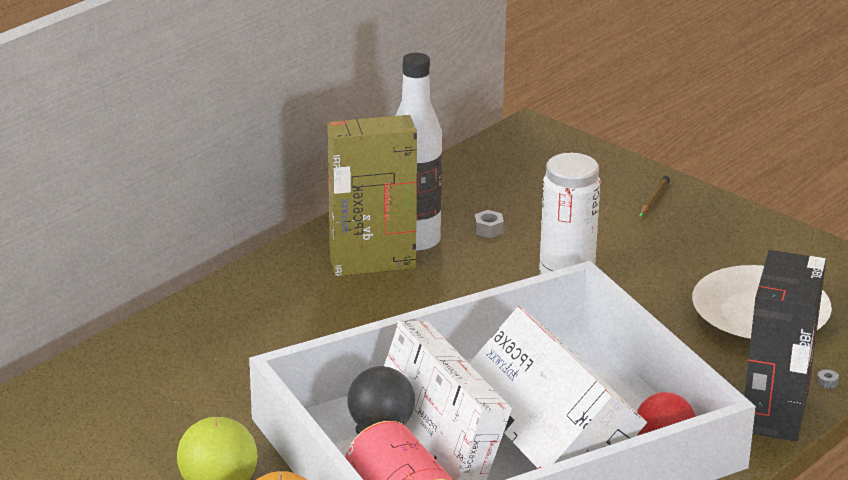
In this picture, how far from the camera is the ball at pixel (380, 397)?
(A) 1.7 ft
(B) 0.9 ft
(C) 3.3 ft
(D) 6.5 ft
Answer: (D)
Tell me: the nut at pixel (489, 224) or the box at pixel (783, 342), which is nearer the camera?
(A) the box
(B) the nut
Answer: (A)
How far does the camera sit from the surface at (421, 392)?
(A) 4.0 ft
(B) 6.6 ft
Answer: (B)
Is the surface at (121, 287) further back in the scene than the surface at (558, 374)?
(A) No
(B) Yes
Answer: (B)
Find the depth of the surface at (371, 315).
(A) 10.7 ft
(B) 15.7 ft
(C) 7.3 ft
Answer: (C)
